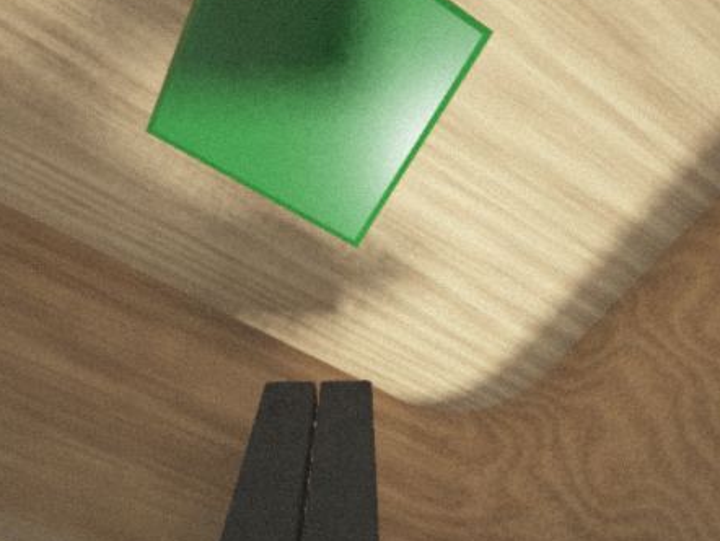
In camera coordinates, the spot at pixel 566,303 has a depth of 12 cm.
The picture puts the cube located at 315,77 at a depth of 6 cm.
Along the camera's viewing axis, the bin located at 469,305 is 12 cm out.
